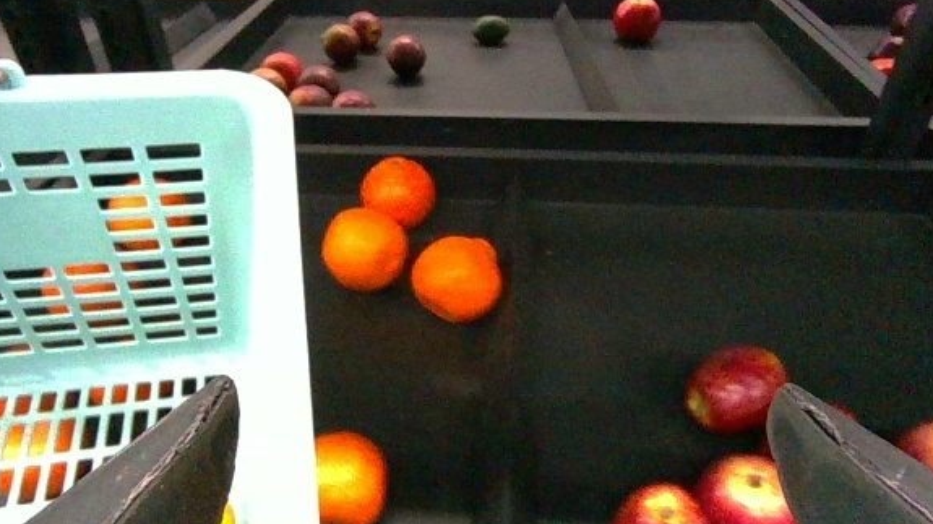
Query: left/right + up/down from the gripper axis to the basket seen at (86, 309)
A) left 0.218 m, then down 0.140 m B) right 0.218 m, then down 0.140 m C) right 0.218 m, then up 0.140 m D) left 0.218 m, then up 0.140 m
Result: A)
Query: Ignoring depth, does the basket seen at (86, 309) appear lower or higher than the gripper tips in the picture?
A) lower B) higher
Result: B)
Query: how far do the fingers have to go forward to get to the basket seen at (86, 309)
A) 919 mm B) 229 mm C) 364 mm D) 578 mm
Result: B)
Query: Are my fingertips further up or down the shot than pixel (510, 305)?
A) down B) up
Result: A)
